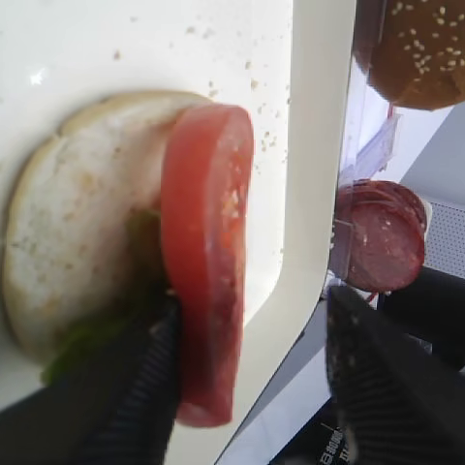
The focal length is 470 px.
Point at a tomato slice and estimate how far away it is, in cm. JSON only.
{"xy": [209, 150], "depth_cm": 10.7}
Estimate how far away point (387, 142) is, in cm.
38.9
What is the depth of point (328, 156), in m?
0.225
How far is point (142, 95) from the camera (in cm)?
12.4
